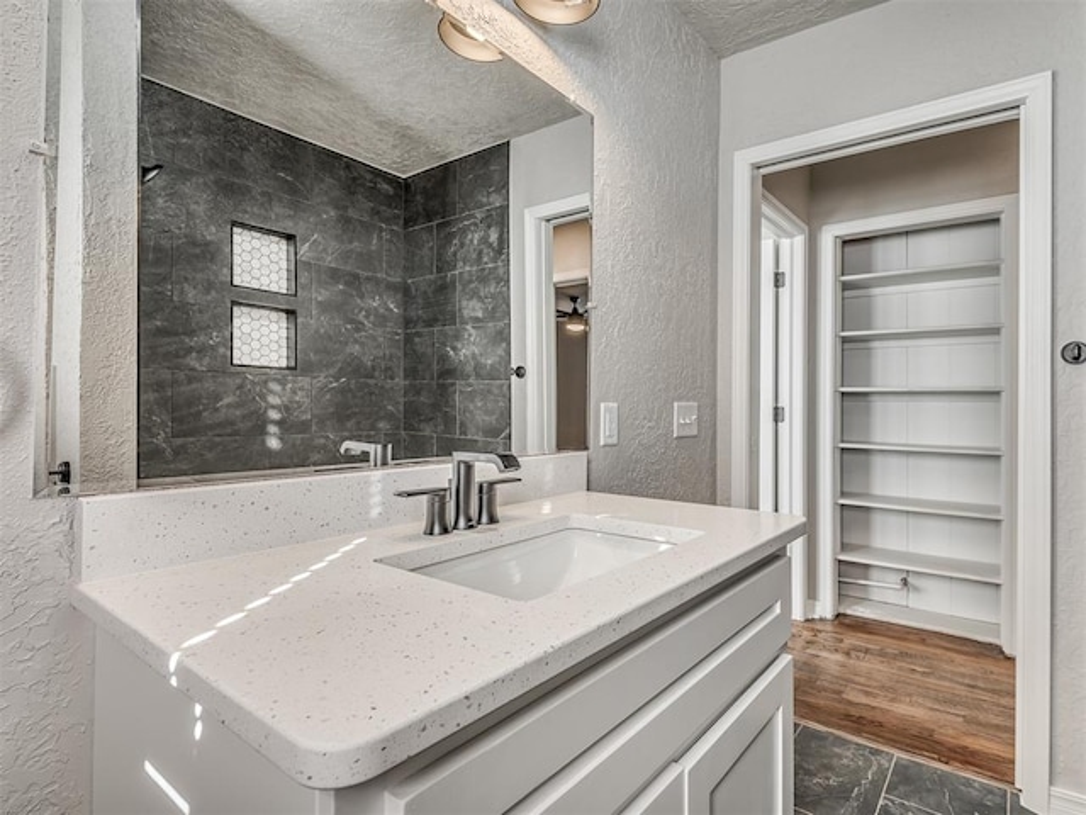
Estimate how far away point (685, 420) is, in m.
2.057
